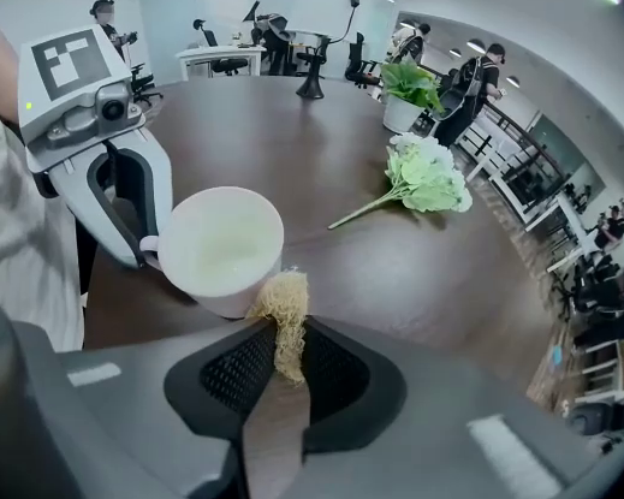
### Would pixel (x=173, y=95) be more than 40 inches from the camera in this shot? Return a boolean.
False

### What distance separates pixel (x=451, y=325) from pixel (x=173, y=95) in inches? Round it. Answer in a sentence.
It's about 35 inches.

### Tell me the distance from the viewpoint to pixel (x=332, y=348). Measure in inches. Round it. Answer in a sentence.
The depth is 3 inches.

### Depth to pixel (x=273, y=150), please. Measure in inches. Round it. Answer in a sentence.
Its depth is about 12 inches.

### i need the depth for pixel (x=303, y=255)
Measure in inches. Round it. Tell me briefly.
Roughly 8 inches from the viewpoint.

